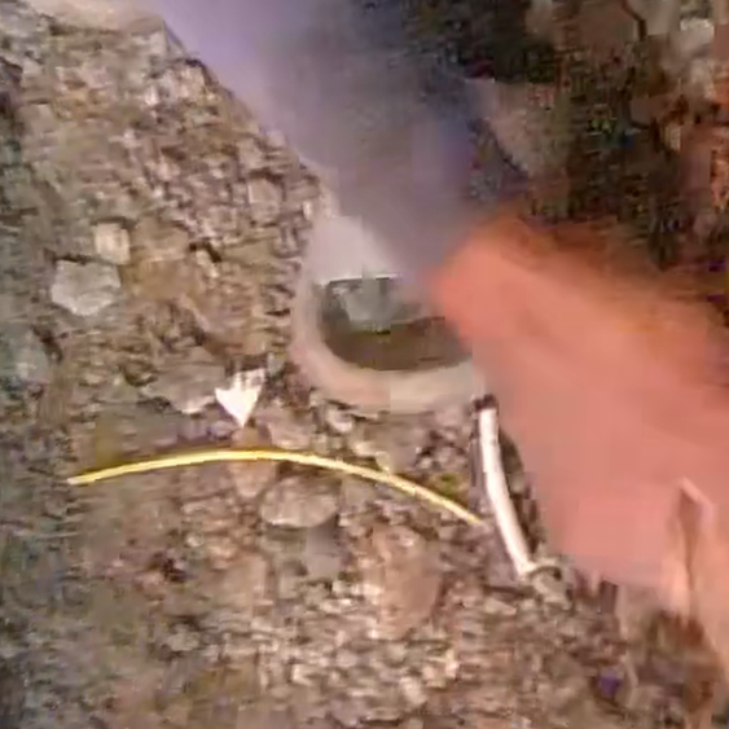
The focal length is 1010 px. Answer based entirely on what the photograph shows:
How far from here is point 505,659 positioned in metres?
0.431

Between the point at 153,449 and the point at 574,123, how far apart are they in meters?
0.249

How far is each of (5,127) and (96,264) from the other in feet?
0.310

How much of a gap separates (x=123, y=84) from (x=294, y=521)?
0.262 metres

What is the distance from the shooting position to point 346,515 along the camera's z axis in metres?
0.448

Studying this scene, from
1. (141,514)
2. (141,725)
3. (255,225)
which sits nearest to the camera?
(141,725)

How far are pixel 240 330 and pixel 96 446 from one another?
8.9 cm

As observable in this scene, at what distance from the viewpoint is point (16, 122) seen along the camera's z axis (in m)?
0.530

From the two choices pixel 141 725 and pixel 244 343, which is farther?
pixel 244 343

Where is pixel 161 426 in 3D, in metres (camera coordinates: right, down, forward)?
(-0.097, 0.029, 0.474)

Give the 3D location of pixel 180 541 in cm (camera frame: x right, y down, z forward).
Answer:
(-8.4, 8.1, 45.2)

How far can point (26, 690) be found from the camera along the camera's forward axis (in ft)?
1.334

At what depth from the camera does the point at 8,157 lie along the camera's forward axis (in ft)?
1.698

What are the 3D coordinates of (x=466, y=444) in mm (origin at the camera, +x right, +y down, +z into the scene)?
(46, 37, 467)

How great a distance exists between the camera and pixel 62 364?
1.592 ft

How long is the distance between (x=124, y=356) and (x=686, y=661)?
29.2 centimetres

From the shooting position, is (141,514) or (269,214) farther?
(269,214)

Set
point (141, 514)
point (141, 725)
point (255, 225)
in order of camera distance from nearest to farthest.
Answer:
point (141, 725), point (141, 514), point (255, 225)

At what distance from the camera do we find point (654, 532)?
31.5cm

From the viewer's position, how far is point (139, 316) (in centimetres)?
50.1

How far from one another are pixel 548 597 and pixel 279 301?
7.46 inches

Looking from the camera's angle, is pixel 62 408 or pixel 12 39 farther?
pixel 12 39

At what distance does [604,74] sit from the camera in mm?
309
